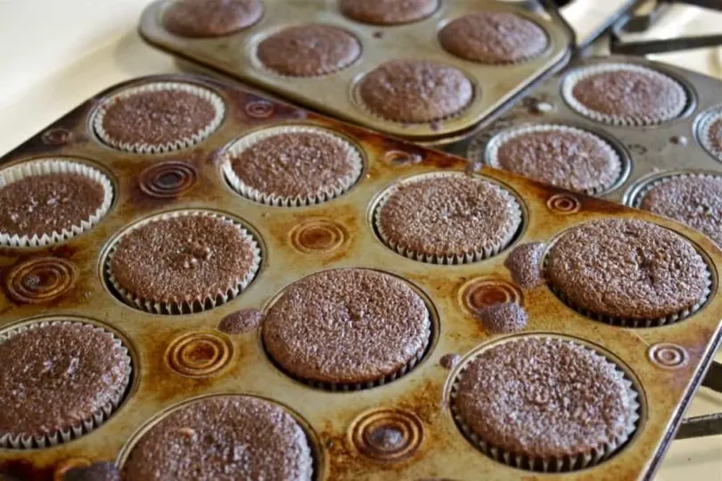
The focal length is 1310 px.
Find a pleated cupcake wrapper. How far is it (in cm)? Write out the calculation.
Location: (552, 460)
Endpoints: (466, 437), (635, 430)
Apparent span = √((635 − 466)² + (437 − 430)²) = 169 px
Physical span ≈ 6.1 cm
Distance = focal length × physical span / apparent span = 1310 × 6.1 / 169 = 47.3 cm
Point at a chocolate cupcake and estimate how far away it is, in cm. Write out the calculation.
Location: (545, 403)
Endpoints: (452, 393), (637, 414)
Apparent span = √((637 − 452)² + (414 − 393)²) = 186 px
Physical span ≈ 7.0 cm
Distance = focal length × physical span / apparent span = 1310 × 7.0 / 186 = 49.3 cm
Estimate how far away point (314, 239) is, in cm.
57.4
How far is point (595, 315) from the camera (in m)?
0.532
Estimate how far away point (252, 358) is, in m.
0.514
